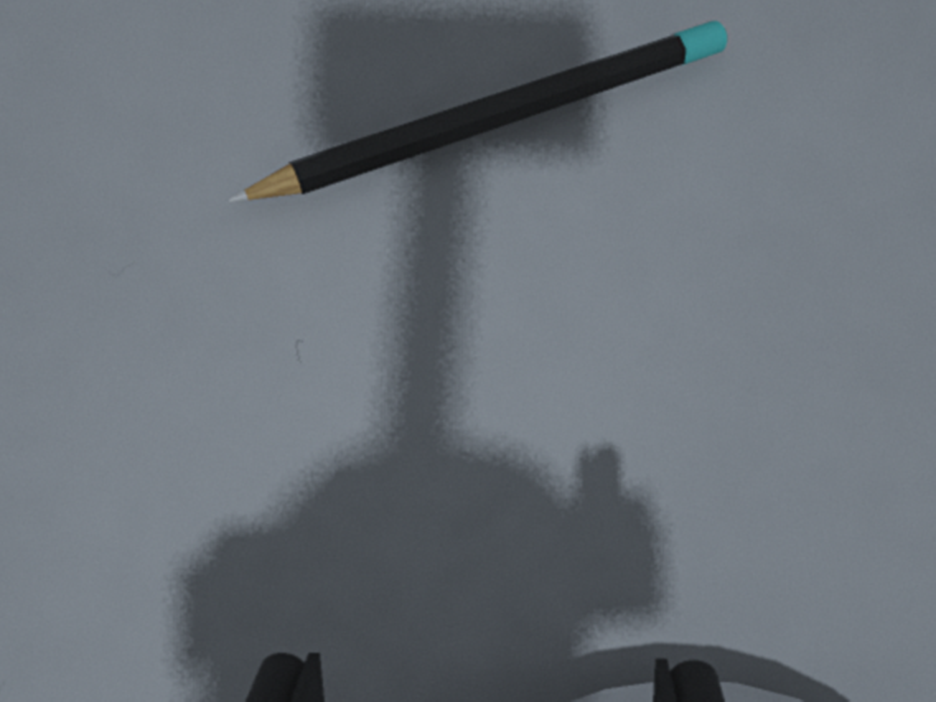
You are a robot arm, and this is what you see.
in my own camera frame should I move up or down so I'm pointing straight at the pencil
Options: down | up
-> up
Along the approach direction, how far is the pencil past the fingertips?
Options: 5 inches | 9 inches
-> 5 inches
